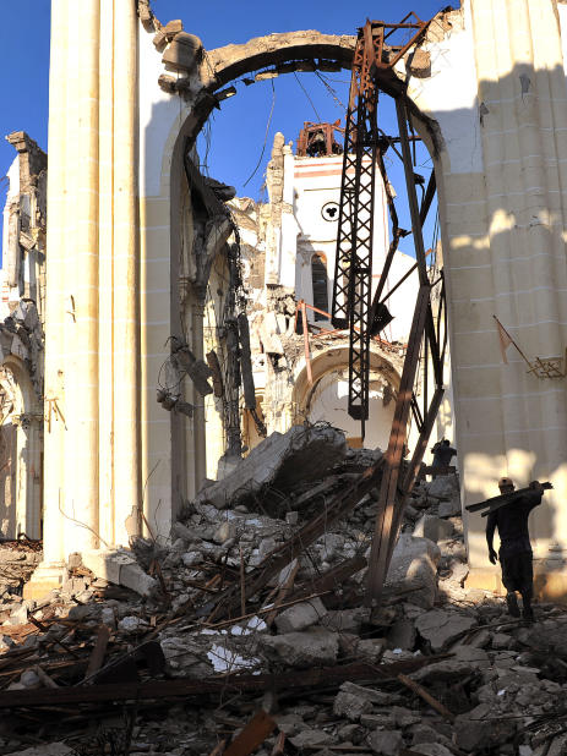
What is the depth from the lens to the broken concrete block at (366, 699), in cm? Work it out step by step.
Opposite edges: (338, 690), (389, 705)
Physical size across the view ≈ 34.2 cm
Size in pixels = √((389 − 338)² + (705 − 690)²) = 53 px
Focal length ≈ 840 px
Depth = focal length × physical size ÷ size in pixels = 840 × 34.2 ÷ 53 = 542.0 cm
